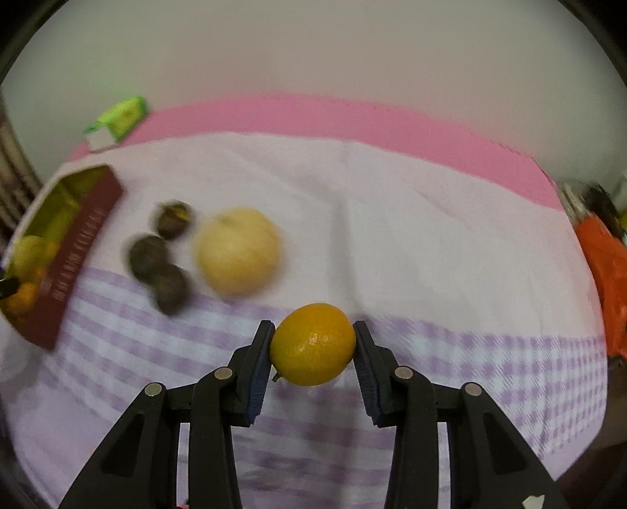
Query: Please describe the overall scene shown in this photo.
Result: A black two-fingered gripper is positioned above a table covered with a white, pink and purple checked cloth. Several round, fruit-like items, a dark red box and a small green package rest on the table. A pale wall stands behind it, and a bright orange-red item is visible at the right edge.
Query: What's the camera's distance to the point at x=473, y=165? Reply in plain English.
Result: It's about 11.7 inches away.
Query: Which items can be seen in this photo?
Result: Yellow-orange fruit, pale round fruit, dark round objects, red box, green package, tablecloth, gripper
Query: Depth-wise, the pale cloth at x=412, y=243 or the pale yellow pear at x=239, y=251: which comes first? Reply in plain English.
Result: The pale yellow pear is in front.
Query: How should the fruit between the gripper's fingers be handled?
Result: Gently, with light and even pressure
